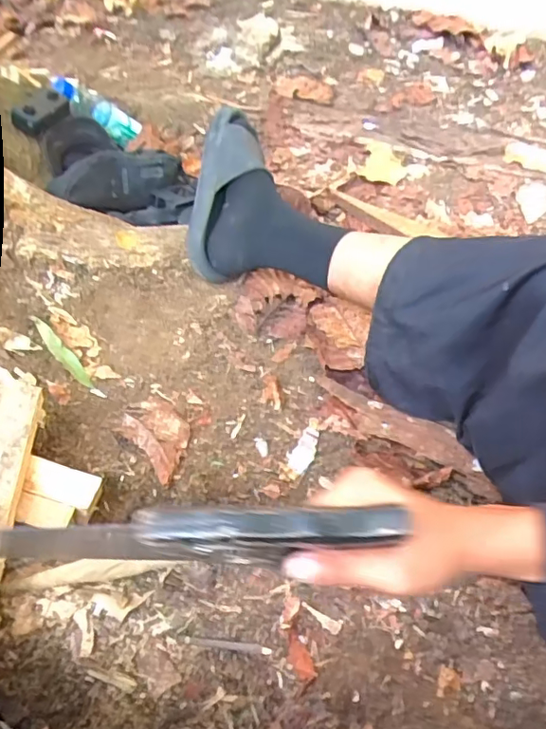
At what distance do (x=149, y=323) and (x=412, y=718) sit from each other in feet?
1.705

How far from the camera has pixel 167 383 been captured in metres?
0.667

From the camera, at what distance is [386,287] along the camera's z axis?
0.645 meters

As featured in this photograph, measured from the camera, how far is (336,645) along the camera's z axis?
1.599 ft

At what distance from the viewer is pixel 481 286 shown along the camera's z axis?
1.850 ft

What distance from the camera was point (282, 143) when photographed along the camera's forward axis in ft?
4.014

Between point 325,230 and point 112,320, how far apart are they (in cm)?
31.1

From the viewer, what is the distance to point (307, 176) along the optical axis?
116.8 cm

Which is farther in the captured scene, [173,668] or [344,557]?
[173,668]

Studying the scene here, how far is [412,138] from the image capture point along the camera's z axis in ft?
4.063

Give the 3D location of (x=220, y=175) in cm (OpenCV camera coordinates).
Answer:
(-7.7, -27.8, 81.4)

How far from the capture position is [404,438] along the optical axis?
63.1 cm

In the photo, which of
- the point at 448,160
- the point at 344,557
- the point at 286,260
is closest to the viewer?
the point at 344,557

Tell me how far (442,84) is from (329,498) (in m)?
1.386

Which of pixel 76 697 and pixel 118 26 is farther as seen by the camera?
pixel 118 26

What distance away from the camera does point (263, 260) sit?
2.511 ft

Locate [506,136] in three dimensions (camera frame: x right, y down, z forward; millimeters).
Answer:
(533, -520, 1262)

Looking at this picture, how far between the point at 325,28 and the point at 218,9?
0.383 metres

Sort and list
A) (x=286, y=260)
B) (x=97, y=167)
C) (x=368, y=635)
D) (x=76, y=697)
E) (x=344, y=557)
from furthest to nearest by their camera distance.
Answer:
1. (x=97, y=167)
2. (x=286, y=260)
3. (x=368, y=635)
4. (x=76, y=697)
5. (x=344, y=557)

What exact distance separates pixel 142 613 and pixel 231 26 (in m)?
1.741

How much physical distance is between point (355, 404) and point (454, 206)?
617mm

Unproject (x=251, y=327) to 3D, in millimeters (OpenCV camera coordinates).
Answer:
(-30, -52, 772)

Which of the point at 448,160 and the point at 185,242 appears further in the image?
the point at 448,160
